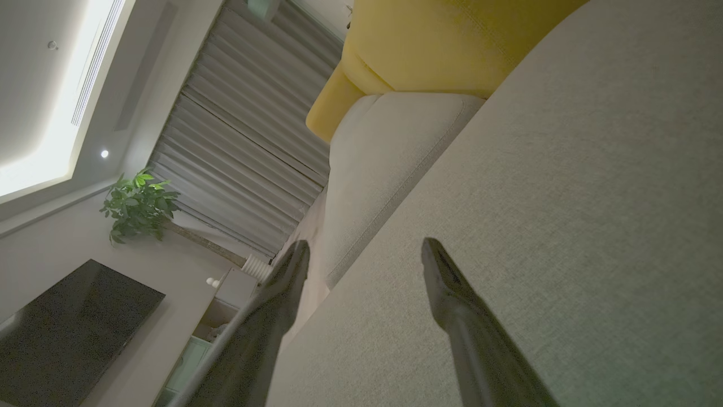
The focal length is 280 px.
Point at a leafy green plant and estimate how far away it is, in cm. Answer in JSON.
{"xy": [138, 204], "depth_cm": 289.0}
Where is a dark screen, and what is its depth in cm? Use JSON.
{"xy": [68, 327], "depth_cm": 190.9}
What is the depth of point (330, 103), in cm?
263.7
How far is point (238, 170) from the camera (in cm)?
363.8
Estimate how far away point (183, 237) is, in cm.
341.1
